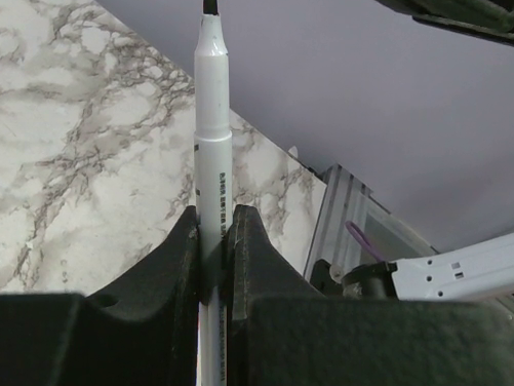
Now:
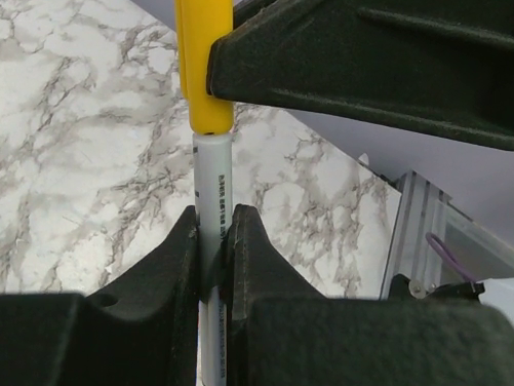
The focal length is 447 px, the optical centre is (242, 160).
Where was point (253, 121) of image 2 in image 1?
[187, 107]
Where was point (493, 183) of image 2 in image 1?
[410, 178]
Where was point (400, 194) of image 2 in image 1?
[325, 186]
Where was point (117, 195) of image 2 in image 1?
[42, 171]
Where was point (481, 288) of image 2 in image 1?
[394, 267]
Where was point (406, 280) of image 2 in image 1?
[327, 265]
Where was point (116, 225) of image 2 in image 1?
[39, 200]
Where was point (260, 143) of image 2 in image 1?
[192, 128]
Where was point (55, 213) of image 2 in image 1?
out of view
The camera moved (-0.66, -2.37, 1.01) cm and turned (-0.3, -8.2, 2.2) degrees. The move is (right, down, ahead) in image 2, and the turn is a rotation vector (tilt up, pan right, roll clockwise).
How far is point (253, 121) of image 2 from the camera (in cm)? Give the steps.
Same point in image 1: (187, 107)
Lens distortion: small
Without the rotation = (187, 107) rotated by (0.3, 8.2, -2.2) degrees = (249, 106)
Shift in y = 106 - 121 = -15 px
Pixels from centre = 106 - 160 = -54 px
Depth = (focal length * move down - pixels from centre * move ahead) / shift = (447 * (-2.37) - (-54) * 1.01) / (-15) = (-1059.39 - (-54.54)) / (-15) = -1004.85 / (-15) = 67.0 cm
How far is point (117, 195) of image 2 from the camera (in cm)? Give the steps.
Same point in image 1: (42, 171)
Lens distortion: small
Without the rotation = (42, 171) rotated by (0.3, 8.2, -2.2) degrees = (115, 174)
Shift in y = 174 - 195 = -21 px
Pixels from centre = 174 - 160 = 14 px
Depth = (focal length * move down - pixels from centre * move ahead) / shift = (447 * (-2.37) - 14 * 1.01) / (-21) = (-1059.39 - 14.14) / (-21) = -1073.53 / (-21) = 51.1 cm
